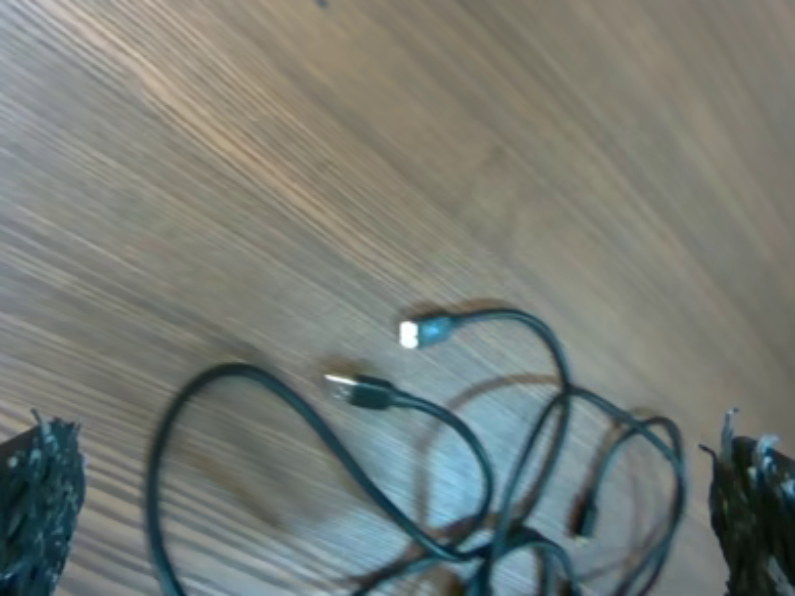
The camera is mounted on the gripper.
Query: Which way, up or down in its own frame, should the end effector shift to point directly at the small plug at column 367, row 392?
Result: down
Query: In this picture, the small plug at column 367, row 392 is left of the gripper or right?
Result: left
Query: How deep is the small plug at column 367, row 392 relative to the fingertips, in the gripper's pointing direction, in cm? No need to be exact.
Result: 19 cm
